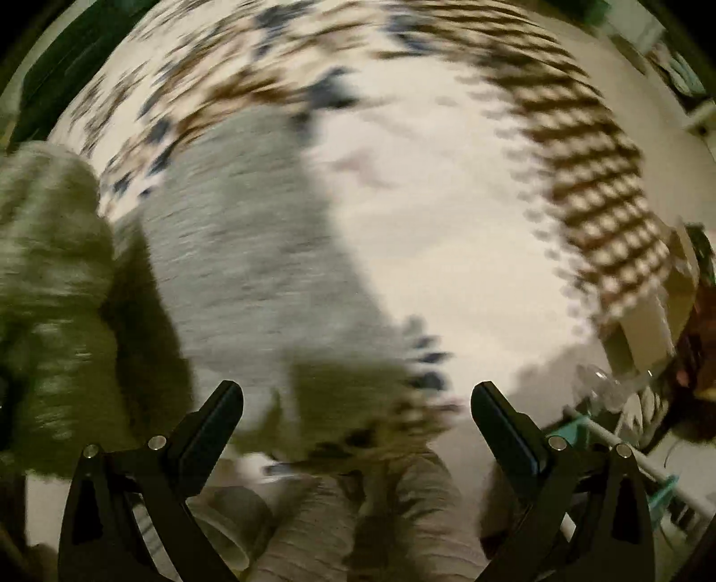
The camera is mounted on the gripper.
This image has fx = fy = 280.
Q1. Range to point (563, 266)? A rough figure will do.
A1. 217 millimeters

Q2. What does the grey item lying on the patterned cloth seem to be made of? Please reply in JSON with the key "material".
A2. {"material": "fabric"}

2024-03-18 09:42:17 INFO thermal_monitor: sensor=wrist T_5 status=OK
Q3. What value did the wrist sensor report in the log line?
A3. The wrist sensor reported T_5.

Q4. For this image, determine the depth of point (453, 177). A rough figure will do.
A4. 218 millimeters

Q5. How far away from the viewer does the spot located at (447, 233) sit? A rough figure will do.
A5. 227 millimeters

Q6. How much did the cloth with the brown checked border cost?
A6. I can't tell from the photo what the cloth cost.

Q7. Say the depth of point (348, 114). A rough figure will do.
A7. 217 millimeters

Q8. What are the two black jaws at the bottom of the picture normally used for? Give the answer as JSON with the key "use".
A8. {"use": "gripping and picking up objects"}

